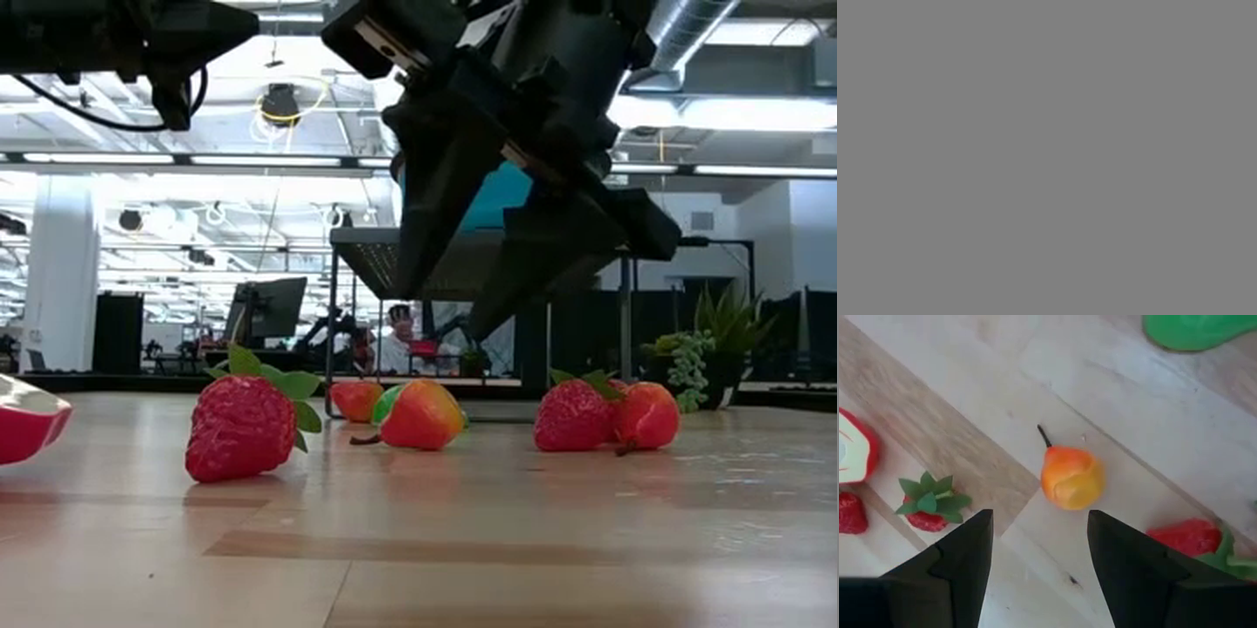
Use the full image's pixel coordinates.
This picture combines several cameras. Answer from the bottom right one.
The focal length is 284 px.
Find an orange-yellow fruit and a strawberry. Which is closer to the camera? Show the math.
Orange-yellow fruit: pixel (1070, 478), depth ≈ 13.2 cm
Strawberry: pixel (929, 508), depth ≈ 15.9 cm
Depths: 13.2 < 15.9
Answer: orange-yellow fruit
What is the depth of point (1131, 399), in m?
0.144
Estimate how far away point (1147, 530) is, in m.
0.147
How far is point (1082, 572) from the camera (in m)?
0.162
